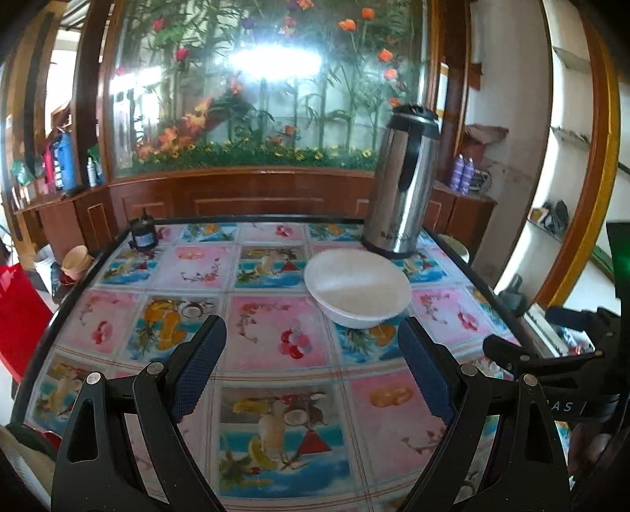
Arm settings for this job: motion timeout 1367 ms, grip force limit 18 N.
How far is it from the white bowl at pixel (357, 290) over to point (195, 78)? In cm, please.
123
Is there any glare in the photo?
Yes, there is a bright glare on the glass panel behind the table.
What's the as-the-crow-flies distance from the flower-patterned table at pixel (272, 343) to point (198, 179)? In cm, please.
105
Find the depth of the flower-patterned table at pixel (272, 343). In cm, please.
29
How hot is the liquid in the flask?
The photo can't show the temperature of anything inside the flask, or whether it holds any liquid.
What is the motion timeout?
The motion timeout is 1367 ms.
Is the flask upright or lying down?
The flask is standing upright.
